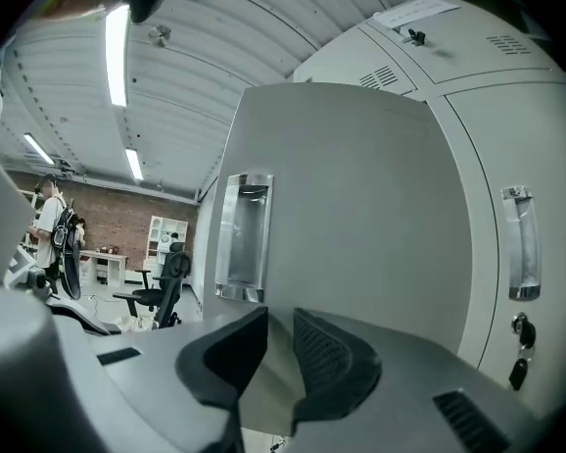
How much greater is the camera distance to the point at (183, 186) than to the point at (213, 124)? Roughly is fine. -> Around 2.0 meters
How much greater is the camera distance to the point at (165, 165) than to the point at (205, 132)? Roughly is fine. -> Around 0.7 meters
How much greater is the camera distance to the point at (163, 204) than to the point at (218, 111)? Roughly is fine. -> Around 1.9 meters
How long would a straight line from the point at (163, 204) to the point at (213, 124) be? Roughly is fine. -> Around 3.1 meters
